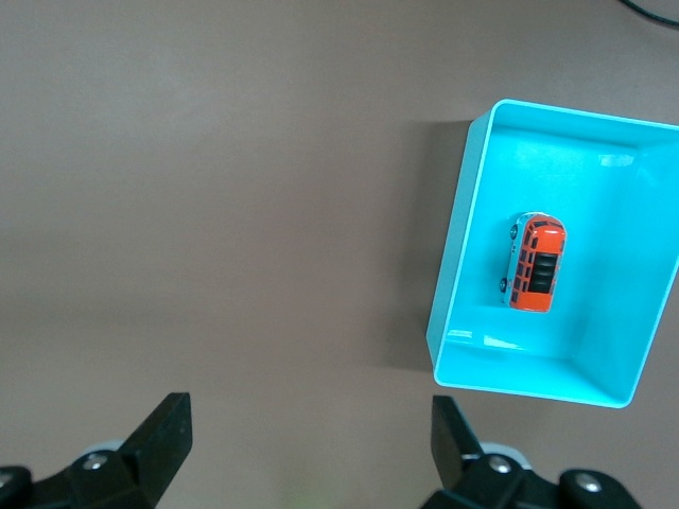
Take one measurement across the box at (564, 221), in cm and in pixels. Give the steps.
True span ≈ 32.1 cm
Edges: (537, 396), (582, 112)
Apparent span = √((582 - 537)² + (396 - 112)²) = 288 px
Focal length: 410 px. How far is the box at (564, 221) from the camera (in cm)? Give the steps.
Distance = focal length × true span / apparent span = 410 × 32.1 / 288 = 45.7 cm
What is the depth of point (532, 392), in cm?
48.3
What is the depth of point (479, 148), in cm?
44.0
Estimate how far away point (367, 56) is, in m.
0.49
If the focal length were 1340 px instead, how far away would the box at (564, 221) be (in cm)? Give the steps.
Distance = focal length × true span / apparent span = 1340 × 32.1 / 288 = 149.4 cm
